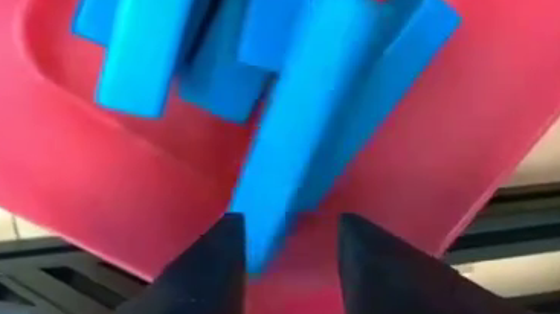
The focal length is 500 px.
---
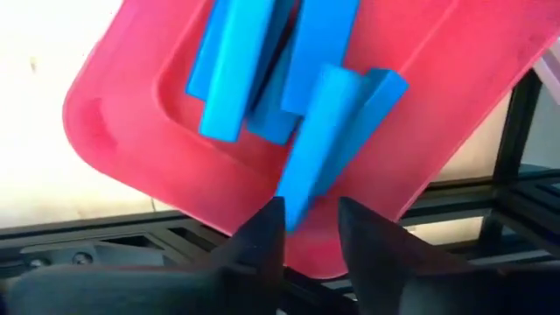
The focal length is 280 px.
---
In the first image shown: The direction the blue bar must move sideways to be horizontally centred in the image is left.
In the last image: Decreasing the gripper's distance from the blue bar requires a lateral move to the right.
